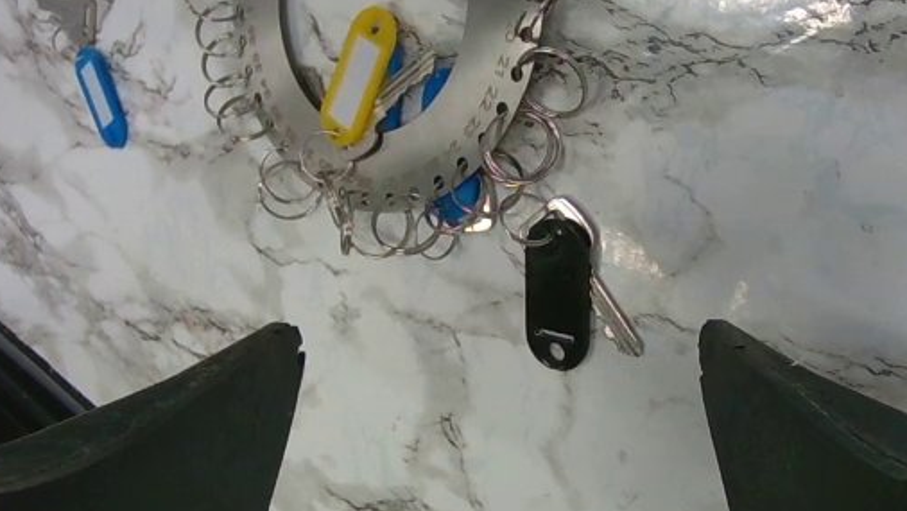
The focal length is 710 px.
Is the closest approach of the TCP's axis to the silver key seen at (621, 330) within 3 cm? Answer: nope
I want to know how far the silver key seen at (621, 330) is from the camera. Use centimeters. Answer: 21.1
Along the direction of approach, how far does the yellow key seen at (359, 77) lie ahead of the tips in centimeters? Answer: 11.2
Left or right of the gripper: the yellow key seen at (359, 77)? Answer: left
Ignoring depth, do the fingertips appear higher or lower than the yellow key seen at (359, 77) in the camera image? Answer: lower
